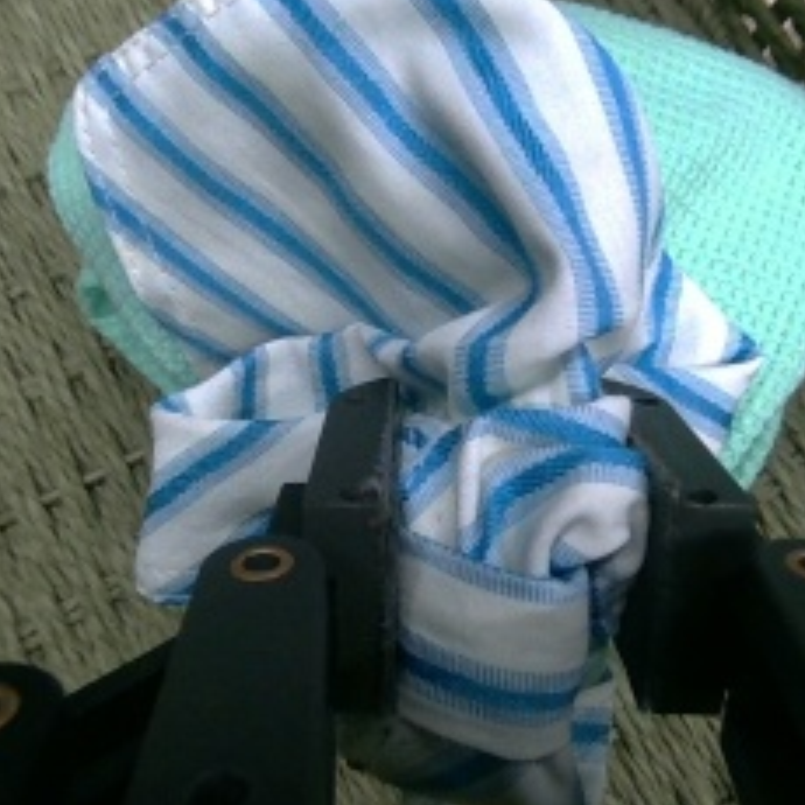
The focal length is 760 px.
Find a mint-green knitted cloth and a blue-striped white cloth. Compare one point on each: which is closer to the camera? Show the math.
Mint-green knitted cloth: pixel (775, 169), depth: about 12.3 cm
Blue-striped white cloth: pixel (362, 138), depth: about 9.5 cm
Comparison: 9.5 < 12.3
Closer to the camera: blue-striped white cloth
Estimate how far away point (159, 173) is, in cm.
10.7
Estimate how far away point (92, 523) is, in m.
0.172
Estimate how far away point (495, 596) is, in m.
0.079
